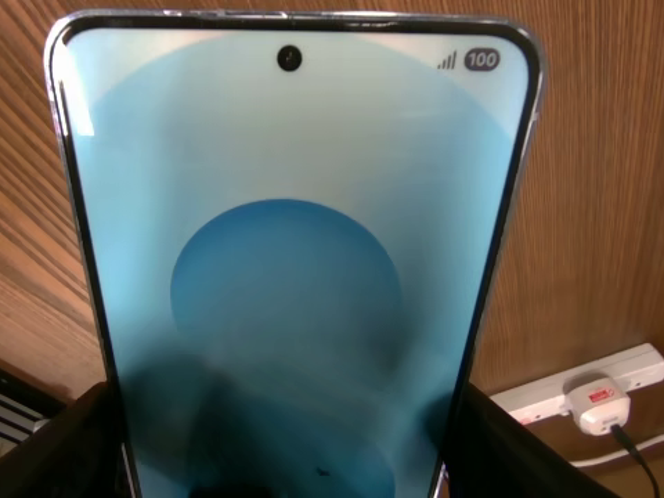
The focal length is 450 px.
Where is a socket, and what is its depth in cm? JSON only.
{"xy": [531, 401], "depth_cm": 47.9}
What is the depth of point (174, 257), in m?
0.081
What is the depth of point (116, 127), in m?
0.072
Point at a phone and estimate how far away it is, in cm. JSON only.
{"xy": [295, 144], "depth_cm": 7.2}
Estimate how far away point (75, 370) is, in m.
0.367
